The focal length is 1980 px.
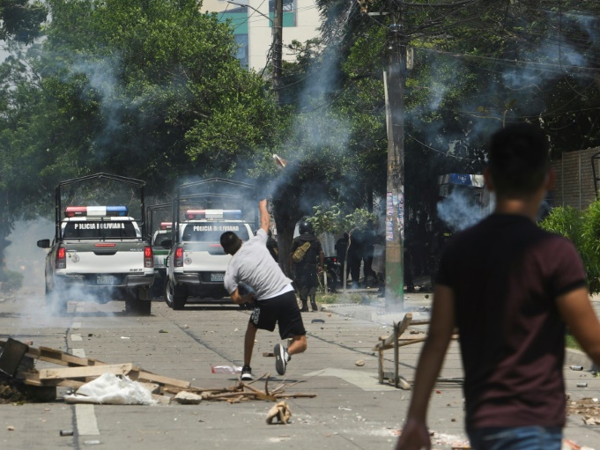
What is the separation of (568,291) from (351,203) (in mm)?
52554

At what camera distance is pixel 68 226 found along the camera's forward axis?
41.2 metres

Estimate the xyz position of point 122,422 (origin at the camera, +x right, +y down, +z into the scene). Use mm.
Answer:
(-1369, 1526, 15331)

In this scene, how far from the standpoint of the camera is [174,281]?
41.6 metres

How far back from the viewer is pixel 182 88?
2348 inches

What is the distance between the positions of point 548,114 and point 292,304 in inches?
957

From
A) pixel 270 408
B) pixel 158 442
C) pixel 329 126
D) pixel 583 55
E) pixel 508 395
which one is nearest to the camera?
pixel 508 395

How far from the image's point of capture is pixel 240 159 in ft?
182

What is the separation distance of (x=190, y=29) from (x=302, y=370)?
126ft

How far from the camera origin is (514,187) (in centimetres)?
635

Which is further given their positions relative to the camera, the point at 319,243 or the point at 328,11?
the point at 328,11

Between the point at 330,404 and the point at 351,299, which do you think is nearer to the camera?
the point at 330,404

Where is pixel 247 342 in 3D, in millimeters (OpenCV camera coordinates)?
(-522, 1158, 19591)

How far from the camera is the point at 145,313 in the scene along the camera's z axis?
39312mm

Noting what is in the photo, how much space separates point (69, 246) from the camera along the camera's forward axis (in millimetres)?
37995

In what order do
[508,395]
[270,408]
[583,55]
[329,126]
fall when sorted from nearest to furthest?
[508,395], [270,408], [583,55], [329,126]

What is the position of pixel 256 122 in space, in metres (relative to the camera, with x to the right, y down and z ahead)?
(-1.22, -2.88, 55.97)

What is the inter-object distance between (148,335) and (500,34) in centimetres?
988

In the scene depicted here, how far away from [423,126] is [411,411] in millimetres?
45738

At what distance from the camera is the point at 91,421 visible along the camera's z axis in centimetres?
1533

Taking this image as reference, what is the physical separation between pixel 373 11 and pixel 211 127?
46.2ft

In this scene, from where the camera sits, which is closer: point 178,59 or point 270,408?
point 270,408

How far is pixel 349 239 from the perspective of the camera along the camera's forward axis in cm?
4913
